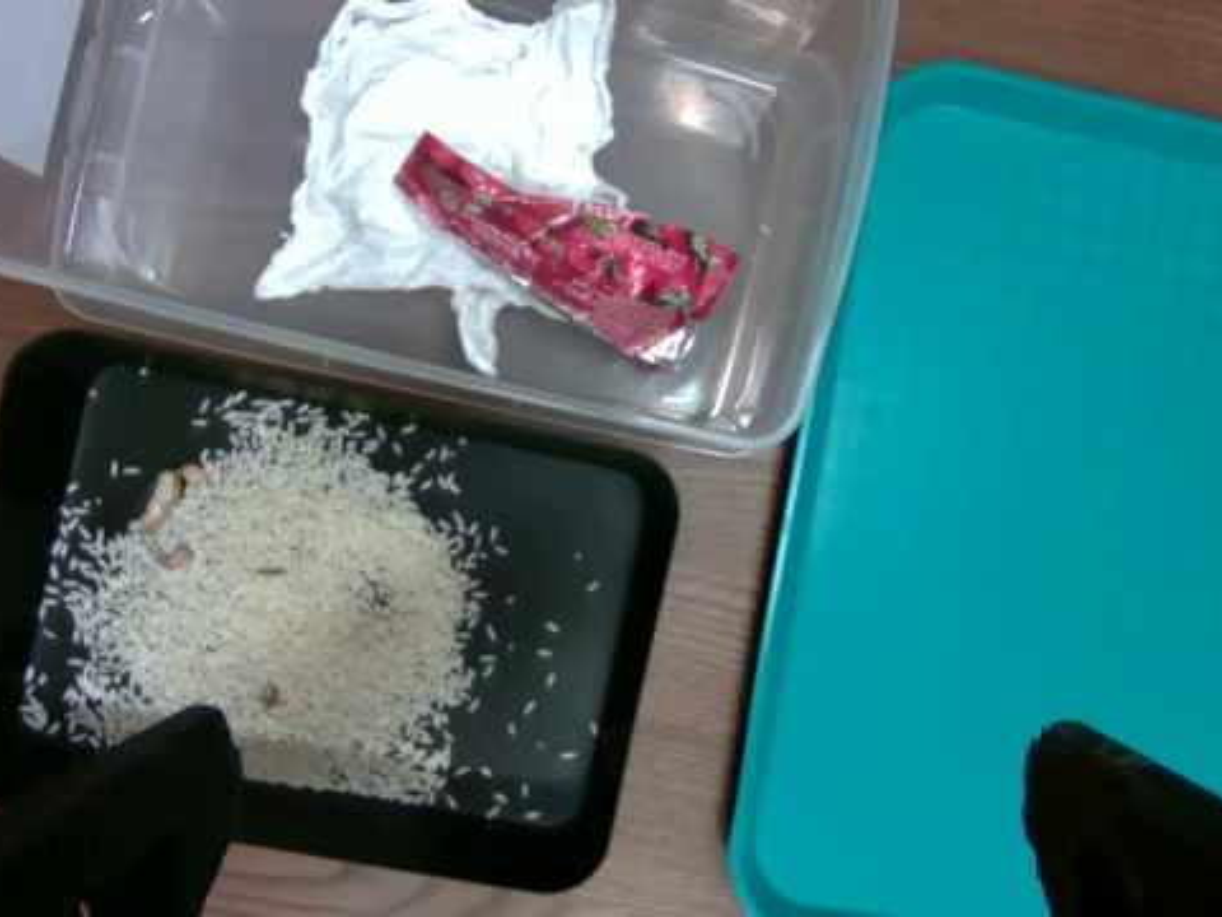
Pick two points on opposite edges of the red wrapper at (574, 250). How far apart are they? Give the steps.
Actual size ≈ 13.3 cm
Edge pixels: (404, 165), (707, 317)
Apparent size = sqrt((707 - 404)^2 + (317 - 165)^2) = 339 px
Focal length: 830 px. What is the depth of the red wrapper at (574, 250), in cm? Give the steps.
Distance = focal length * actual size / apparent size = 830 * 13.3 / 339 = 32.6 cm
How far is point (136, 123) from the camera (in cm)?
35.5
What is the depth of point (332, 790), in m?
0.365
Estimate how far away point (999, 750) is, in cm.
39.5
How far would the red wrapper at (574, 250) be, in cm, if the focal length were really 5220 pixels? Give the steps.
Distance = focal length * actual size / apparent size = 5220 * 13.3 / 339 = 204.8 cm
